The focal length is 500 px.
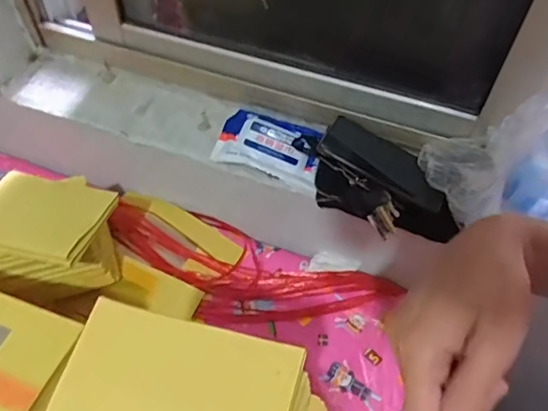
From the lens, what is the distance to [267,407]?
1.086 ft

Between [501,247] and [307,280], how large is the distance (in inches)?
18.04

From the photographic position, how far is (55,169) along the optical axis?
0.876m

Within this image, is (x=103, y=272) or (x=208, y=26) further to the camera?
(x=208, y=26)

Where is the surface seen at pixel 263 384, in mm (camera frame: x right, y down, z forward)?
(-7, 120, 338)

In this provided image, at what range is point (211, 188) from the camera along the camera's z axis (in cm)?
74.4

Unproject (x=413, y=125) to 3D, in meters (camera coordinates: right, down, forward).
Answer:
(0.179, -0.103, 0.644)

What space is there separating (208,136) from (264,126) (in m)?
0.085

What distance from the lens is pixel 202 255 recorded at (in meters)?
0.753

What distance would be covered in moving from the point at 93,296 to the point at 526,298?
58.5 cm

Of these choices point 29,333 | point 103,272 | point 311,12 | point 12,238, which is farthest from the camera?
point 311,12

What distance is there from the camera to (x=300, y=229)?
28.79 inches

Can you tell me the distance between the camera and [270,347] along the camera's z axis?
1.144 ft

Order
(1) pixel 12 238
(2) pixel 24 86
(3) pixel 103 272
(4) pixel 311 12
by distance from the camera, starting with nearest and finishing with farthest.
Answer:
1. (1) pixel 12 238
2. (3) pixel 103 272
3. (2) pixel 24 86
4. (4) pixel 311 12

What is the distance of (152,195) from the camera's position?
0.814m

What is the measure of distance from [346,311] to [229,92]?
354 millimetres

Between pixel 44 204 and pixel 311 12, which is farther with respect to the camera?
pixel 311 12

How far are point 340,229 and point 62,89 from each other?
0.480 metres

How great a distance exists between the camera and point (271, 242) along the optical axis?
79.1 centimetres

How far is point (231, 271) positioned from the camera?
0.739 meters

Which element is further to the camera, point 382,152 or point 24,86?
point 24,86

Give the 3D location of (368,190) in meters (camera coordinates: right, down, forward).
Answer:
(0.118, -0.018, 0.626)

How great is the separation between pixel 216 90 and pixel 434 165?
32.5 cm
